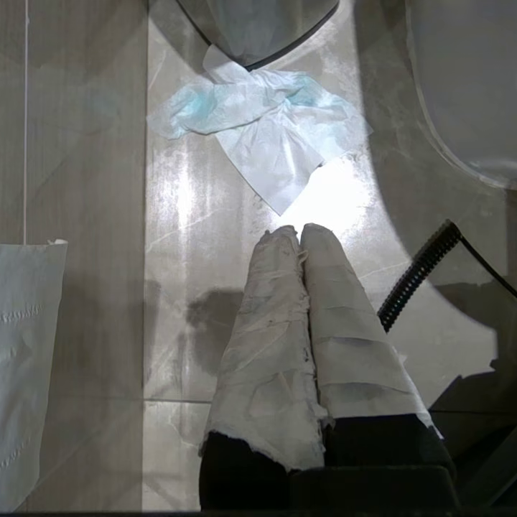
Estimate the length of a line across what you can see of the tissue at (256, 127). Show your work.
Physical size ≈ 13.9 cm
Edges: (233, 163), (294, 72)
Size in pixels = √((294 − 233)² + (163 − 72)²) = 110 px
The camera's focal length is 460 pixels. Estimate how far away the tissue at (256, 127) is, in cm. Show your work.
Depth = focal length × physical size ÷ size in pixels = 460 × 13.9 ÷ 110 = 58.1 cm
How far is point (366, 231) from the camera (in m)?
0.596
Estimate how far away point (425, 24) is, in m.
0.539
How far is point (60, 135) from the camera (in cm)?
37.9
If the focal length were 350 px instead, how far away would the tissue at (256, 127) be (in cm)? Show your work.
Depth = focal length × physical size ÷ size in pixels = 350 × 13.9 ÷ 110 = 44.2 cm
